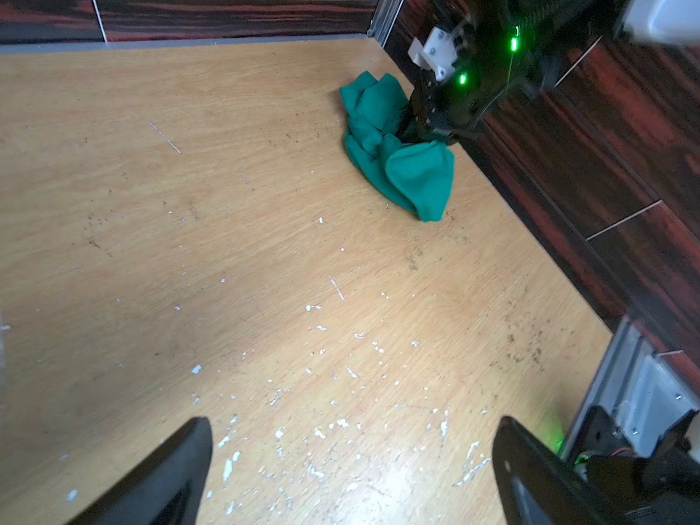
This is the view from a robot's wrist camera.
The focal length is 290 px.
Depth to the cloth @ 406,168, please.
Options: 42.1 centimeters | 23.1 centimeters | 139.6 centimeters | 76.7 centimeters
42.1 centimeters

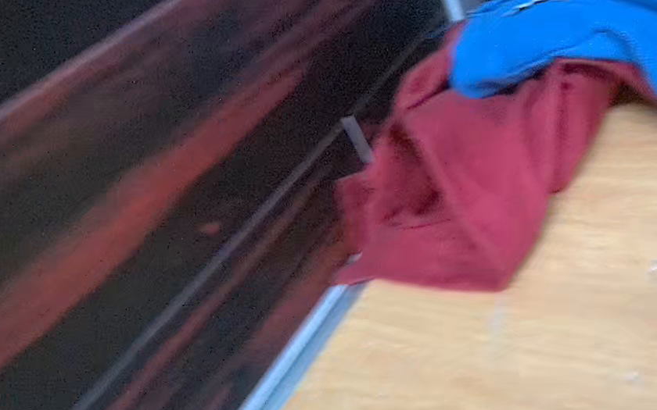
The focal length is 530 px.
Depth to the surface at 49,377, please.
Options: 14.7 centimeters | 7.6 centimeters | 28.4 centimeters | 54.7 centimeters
28.4 centimeters

